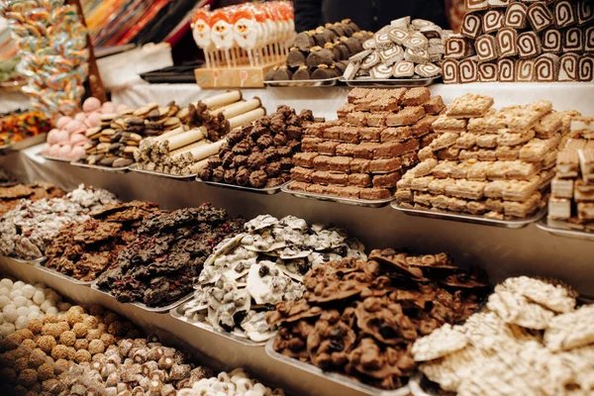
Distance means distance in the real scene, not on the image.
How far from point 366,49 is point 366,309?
1930 millimetres

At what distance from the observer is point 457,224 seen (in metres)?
2.33

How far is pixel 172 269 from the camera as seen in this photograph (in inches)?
99.2

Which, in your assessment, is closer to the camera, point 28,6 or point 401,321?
point 401,321

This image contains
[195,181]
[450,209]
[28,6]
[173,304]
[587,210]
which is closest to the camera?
[587,210]

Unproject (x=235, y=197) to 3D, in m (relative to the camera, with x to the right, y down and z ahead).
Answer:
(-0.39, 0.00, 3.20)

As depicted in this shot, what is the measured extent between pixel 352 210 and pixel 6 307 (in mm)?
2282

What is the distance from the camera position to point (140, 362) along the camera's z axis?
2590 millimetres

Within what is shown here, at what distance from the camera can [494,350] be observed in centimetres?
172

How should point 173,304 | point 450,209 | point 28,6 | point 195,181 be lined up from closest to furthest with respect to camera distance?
point 450,209 → point 173,304 → point 195,181 → point 28,6

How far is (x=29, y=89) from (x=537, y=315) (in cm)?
418

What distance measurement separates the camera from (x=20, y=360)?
223cm

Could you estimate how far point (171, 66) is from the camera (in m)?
4.70

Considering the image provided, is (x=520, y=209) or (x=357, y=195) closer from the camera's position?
(x=520, y=209)

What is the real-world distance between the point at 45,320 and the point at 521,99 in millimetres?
2995

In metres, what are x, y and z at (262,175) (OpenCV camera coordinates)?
(-0.19, -0.12, 2.75)

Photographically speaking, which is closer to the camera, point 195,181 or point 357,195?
point 357,195

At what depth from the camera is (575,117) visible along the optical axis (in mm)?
2242

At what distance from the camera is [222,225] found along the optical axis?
9.34ft

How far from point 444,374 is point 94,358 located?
193cm

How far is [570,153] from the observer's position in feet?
6.08

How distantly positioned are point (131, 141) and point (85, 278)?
1.15 m

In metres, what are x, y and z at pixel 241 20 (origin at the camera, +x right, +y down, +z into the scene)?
(-0.40, -1.27, 3.58)
